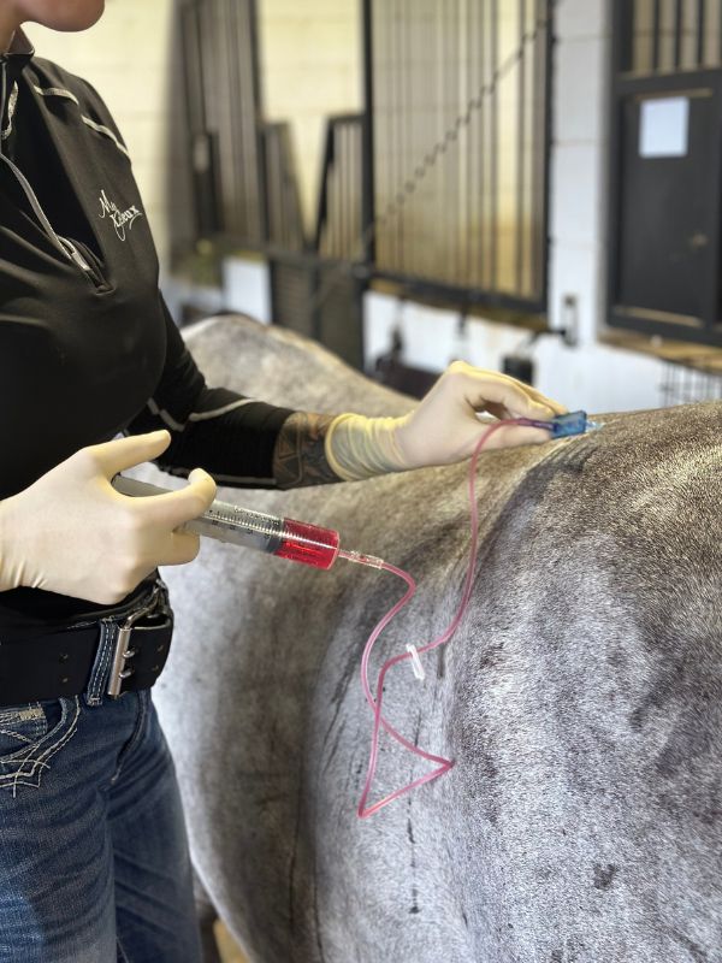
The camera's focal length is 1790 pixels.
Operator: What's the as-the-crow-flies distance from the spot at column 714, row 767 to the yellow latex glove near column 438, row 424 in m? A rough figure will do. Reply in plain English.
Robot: The estimated distance from the yellow latex glove near column 438, row 424 to the spot at column 714, row 767 is 0.4 m.
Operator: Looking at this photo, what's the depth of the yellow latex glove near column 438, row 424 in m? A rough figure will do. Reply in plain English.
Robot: The estimated depth of the yellow latex glove near column 438, row 424 from the camera is 1.3 m.
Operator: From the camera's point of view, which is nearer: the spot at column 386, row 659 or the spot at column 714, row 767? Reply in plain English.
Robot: Between the spot at column 386, row 659 and the spot at column 714, row 767, the one closer to the camera is the spot at column 714, row 767.
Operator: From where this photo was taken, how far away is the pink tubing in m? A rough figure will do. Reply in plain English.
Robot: The camera sees the pink tubing at a depth of 1.2 m.
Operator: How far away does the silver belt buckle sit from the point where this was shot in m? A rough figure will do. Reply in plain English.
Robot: From where the picture was taken, the silver belt buckle is about 1.2 m away.
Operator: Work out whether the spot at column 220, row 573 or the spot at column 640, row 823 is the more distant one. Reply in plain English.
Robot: Of the spot at column 220, row 573 and the spot at column 640, row 823, the one with the larger depth is the spot at column 220, row 573.
